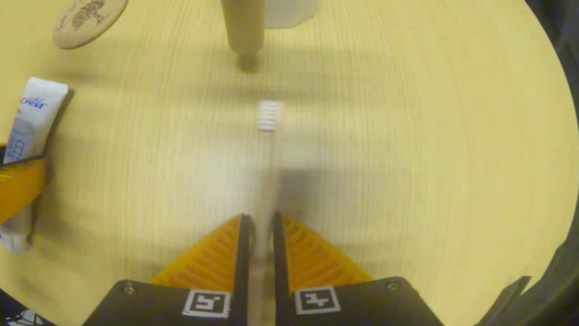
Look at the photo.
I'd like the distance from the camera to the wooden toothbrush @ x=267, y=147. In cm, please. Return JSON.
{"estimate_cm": 15.7}
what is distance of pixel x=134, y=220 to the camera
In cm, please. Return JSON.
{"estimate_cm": 14.4}
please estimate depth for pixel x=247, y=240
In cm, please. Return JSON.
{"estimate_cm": 12.4}
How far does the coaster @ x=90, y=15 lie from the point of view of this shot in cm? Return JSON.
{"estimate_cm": 14.5}
